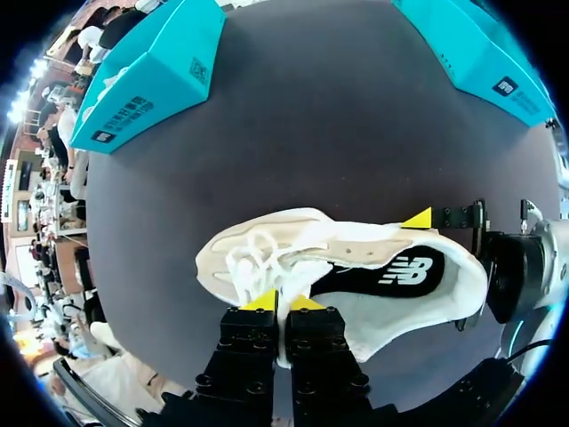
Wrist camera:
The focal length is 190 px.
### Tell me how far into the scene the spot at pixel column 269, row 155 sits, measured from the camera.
About 22.0cm.

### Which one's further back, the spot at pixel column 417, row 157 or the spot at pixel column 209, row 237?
The farther one is the spot at pixel column 209, row 237.

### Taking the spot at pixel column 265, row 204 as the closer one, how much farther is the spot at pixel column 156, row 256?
Close to 4.9cm.

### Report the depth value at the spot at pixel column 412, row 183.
Somewhere near 18.3cm.

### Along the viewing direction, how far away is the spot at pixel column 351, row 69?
That's 19.0cm.

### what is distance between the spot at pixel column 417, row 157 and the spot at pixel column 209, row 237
About 29.2cm, straight-line.

